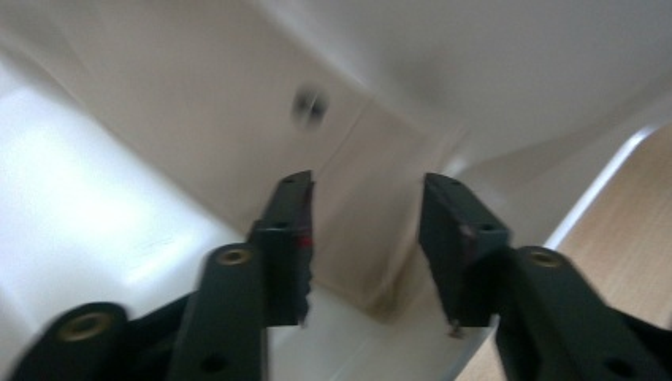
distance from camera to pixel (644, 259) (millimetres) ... 182
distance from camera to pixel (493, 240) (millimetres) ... 71
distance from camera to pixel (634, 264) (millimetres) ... 181
